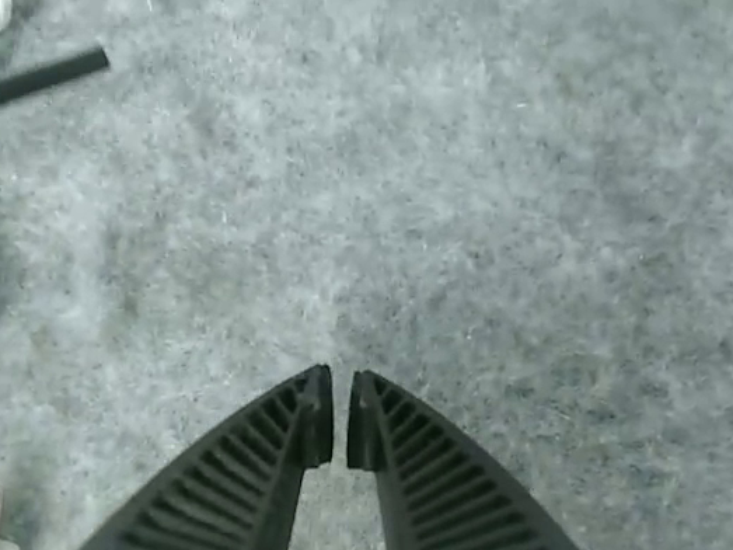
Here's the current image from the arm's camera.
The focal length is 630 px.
What depth does the camera see pixel <147, 442> at? Reply in plain English.
=> Somewhere near 16.0 cm.
How far is it from the bare grey mat at <554, 160> over to pixel <701, 512>? Reply in plain English.
=> They're about 9.2 cm apart.
Find the depth of the bare grey mat at <554, 160>. Reply in plain English.
=> It's roughly 16.6 cm from the lens.
How far off is pixel <701, 512> from whoever took this picture? Reply in plain English.
=> The camera is 15.0 cm from pixel <701, 512>.
